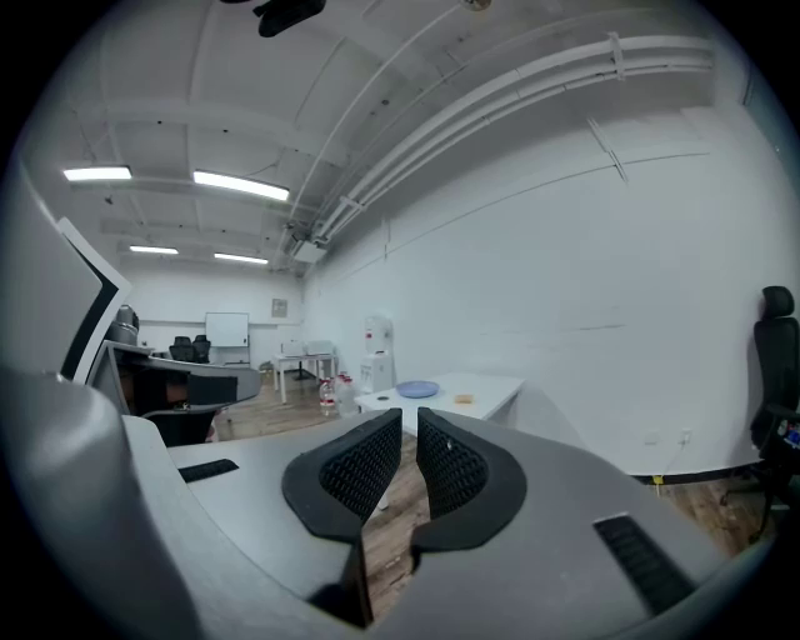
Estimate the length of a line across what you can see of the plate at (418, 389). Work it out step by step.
True size ≈ 23.1 cm
Edge pixels: (396, 390), (438, 390)
Size in pixels = 438 - 396 = 42 px
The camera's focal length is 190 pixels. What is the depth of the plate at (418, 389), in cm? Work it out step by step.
Depth = focal length × true size / size in pixels = 190 × 23.1 / 42 = 104.5 cm
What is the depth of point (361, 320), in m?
2.76
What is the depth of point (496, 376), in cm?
123.2
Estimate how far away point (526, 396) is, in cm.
112.9
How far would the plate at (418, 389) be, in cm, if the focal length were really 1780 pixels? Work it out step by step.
Depth = focal length × true size / size in pixels = 1780 × 23.1 / 42 = 979.0 cm
